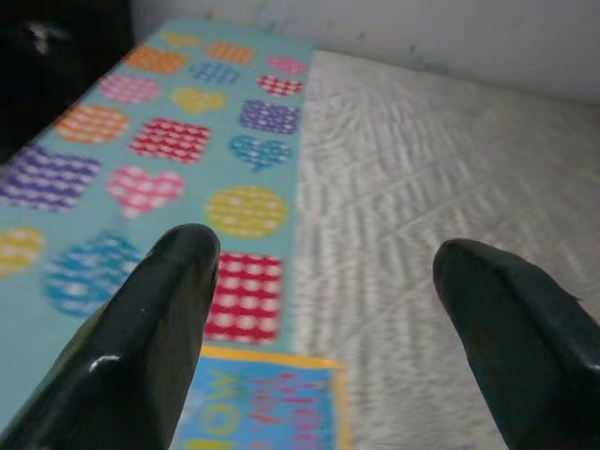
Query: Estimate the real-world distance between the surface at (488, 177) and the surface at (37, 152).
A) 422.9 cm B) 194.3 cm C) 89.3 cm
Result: C) 89.3 cm
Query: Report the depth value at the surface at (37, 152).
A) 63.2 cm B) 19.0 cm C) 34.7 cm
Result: A) 63.2 cm
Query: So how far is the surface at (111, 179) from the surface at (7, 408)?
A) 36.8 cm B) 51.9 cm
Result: A) 36.8 cm
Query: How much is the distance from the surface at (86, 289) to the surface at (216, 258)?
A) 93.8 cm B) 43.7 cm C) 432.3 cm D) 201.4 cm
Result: B) 43.7 cm
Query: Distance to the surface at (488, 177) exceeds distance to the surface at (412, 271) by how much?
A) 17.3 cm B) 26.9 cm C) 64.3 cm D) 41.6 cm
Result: B) 26.9 cm
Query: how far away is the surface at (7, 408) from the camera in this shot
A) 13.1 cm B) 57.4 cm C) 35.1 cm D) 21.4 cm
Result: C) 35.1 cm
